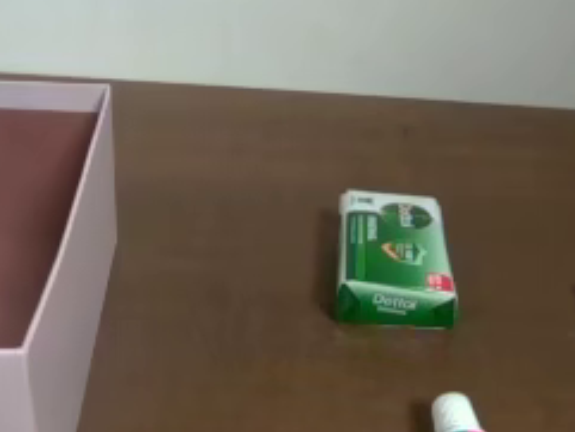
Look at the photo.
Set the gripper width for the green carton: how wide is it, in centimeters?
Edge to edge, the green carton spans 5.4 cm.
